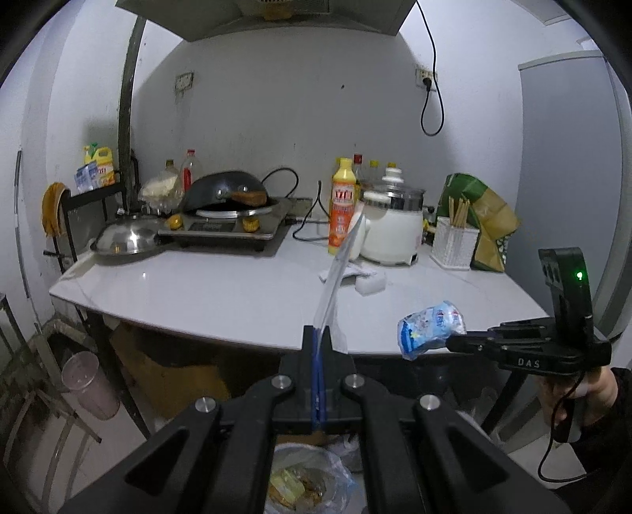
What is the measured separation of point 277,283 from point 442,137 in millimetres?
845

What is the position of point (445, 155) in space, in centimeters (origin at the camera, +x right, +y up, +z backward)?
(53.0, 45.7, -78.0)

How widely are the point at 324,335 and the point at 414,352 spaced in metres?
0.165

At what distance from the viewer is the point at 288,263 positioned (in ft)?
1.813

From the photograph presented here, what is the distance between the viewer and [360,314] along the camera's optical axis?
392 mm

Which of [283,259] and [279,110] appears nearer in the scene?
[283,259]

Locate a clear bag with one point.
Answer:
(340,265)

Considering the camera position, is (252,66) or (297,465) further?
(252,66)

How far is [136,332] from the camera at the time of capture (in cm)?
49.7

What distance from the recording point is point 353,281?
489mm

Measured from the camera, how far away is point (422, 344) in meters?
0.228

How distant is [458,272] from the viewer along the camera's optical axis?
0.556m

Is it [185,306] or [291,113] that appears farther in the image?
[291,113]

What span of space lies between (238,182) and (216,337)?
1.665 ft

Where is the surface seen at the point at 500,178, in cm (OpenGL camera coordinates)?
(83.3, 40.5, -77.6)

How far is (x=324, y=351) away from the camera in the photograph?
104 mm

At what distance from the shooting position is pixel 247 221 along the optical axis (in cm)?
53.2

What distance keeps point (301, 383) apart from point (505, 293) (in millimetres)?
616
